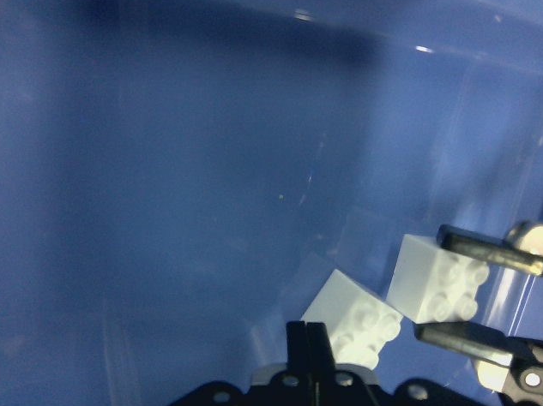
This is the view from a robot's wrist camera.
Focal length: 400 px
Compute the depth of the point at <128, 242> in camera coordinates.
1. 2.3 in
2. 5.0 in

2.

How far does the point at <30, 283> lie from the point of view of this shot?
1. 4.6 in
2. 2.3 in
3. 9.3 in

1.

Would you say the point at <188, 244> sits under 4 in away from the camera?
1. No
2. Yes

1.

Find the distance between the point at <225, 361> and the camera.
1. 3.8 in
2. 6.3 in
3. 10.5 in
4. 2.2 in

2.

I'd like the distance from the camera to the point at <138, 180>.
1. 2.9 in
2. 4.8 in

2.

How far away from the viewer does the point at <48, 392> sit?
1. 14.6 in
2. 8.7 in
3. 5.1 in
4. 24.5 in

3.

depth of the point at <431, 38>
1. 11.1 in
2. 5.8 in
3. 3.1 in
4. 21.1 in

2.

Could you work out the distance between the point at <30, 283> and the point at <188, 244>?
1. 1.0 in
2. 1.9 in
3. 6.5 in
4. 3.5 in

2.

